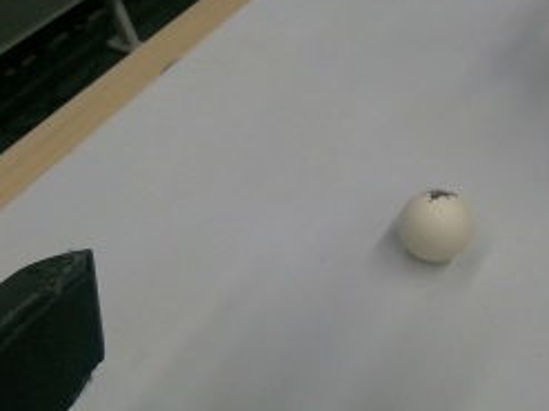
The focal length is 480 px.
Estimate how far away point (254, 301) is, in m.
0.29
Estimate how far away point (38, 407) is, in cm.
6.8
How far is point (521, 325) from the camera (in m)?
0.25
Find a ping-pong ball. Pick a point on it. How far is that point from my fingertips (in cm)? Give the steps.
Where the fingertips would meet: at (334, 267), depth ≈ 11.4 cm
Ping-pong ball: at (436, 223), depth ≈ 25.4 cm
Forward = object depth − fingertip depth = 25.4 − 11.4 = 14.0 cm
Right of the fingertips ≈ 6.6 cm
Down from the fingertips ≈ -1.4 cm
Distance = √(forward² + right² + down²) = √(14.0² + 6.6² + (-1.4)²) = 15.5 cm
